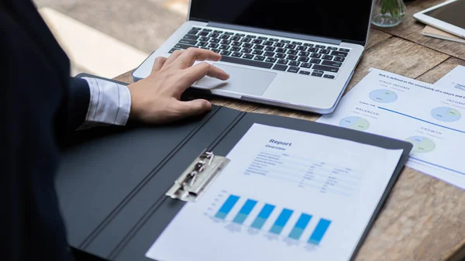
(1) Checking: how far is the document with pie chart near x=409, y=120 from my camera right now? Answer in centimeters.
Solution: About 128.4 centimeters
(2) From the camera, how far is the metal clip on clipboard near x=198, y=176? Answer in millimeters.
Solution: About 1166 millimeters
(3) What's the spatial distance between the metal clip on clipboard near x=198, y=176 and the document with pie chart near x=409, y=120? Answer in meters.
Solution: About 0.356 meters
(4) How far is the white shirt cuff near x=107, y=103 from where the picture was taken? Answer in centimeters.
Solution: About 127.1 centimeters
